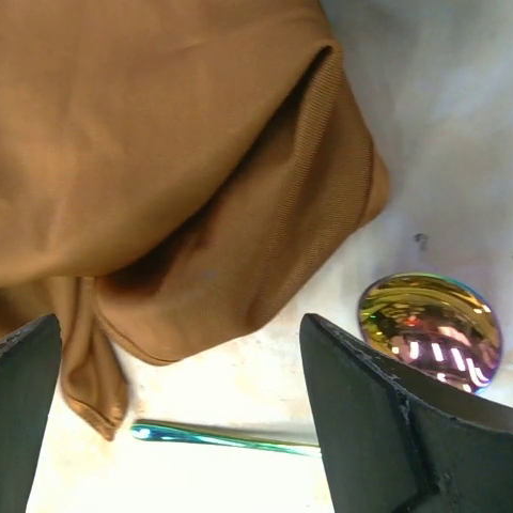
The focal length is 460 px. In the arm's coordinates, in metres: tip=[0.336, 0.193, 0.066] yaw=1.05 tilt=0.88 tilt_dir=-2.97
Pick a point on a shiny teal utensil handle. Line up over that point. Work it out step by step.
Shiny teal utensil handle: at (150, 430)
Going straight down, the gripper lands at: (201, 313)
Gap right in the image ≈ -0.062 m
Gap up in the image ≈ -0.092 m
Image right, in the arm's axes = (cos(yaw), sin(yaw)) = (cos(1.05), sin(1.05)) = (0.498, 0.867)
Image up, in the arm's axes = (-sin(yaw), cos(yaw)) = (-0.867, 0.498)
Move = gap right × image right + gap up × image up = -0.062 × (0.498, 0.867) + (-0.092) × (-0.867, 0.498) = (0.049, -0.100) m
New position = tip + move = (0.336, 0.193) + (0.049, -0.100) = (0.385, 0.093) m
Distance to move = √(0.049² + (-0.100)²) = 0.111 m
Already lined up (within 0.02 m)? 0.111 ≥ 0.02, so no
